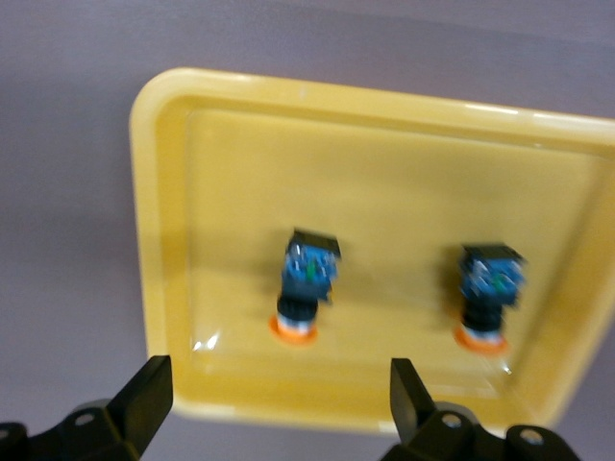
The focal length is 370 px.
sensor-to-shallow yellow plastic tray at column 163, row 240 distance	251 millimeters
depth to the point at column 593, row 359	318 millimeters
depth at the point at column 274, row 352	316 millimeters
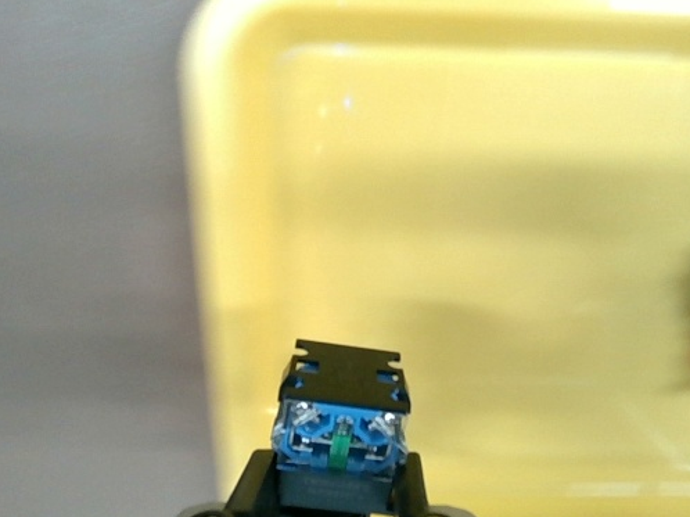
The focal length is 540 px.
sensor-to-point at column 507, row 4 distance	179 millimeters
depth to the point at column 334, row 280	235 millimeters
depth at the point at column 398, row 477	138 millimeters
